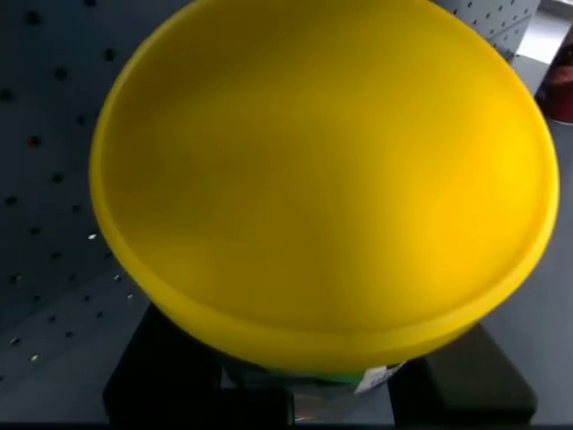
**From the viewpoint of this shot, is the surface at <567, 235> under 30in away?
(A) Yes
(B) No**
A

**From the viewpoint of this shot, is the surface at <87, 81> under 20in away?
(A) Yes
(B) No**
A

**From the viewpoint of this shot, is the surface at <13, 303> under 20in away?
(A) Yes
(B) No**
A

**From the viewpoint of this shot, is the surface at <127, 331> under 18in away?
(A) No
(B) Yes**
B

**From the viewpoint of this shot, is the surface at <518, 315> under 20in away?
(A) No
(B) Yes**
B

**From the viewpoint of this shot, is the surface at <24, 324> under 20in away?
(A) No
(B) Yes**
B

